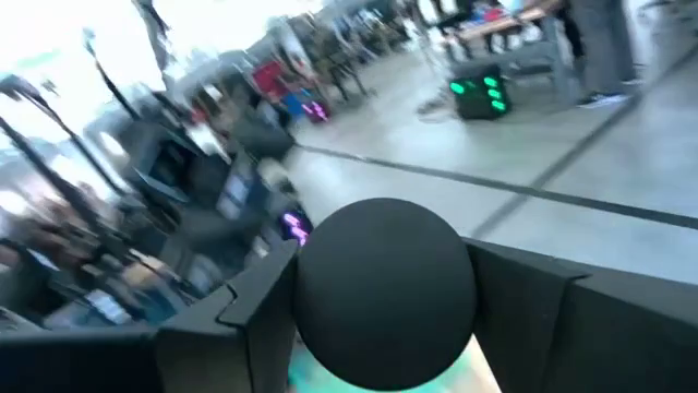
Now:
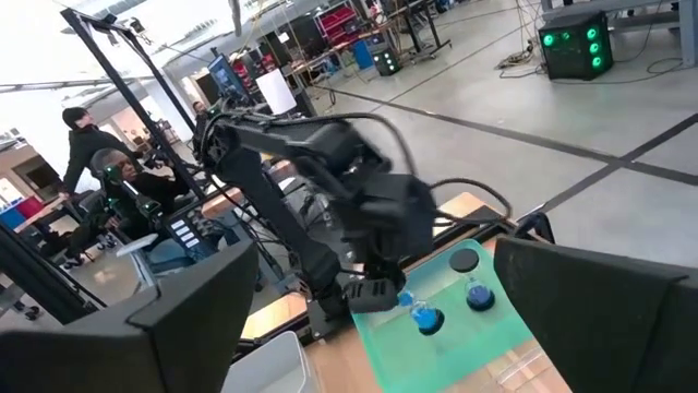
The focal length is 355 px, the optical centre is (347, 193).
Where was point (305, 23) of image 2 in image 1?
[238, 80]
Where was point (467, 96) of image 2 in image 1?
[394, 140]
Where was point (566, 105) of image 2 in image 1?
[479, 143]
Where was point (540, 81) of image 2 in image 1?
[455, 123]
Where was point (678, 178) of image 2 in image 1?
[573, 201]
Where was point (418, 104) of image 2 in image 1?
[350, 149]
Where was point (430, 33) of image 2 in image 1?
[355, 84]
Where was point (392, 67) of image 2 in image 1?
[323, 116]
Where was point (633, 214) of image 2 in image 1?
[544, 236]
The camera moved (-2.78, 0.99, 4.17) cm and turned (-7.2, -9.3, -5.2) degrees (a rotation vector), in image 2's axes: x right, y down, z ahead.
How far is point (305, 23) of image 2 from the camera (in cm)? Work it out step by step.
Match in image 1: (238, 80)
Lens distortion: small
Without the rotation = (238, 80) rotated by (7.2, 9.3, 5.2) degrees = (307, 26)
Parallax in y = 26 - 23 = 3 px, too small to triangulate
Depth by eye ≈ 513.5 cm
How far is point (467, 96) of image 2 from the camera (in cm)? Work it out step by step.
Match in image 1: (394, 140)
Lens distortion: small
Without the rotation = (394, 140) rotated by (7.2, 9.3, 5.2) degrees = (464, 98)
Parallax in x = 464 - 467 = -3 px, too small to triangulate
Depth by eye ≈ 393.1 cm
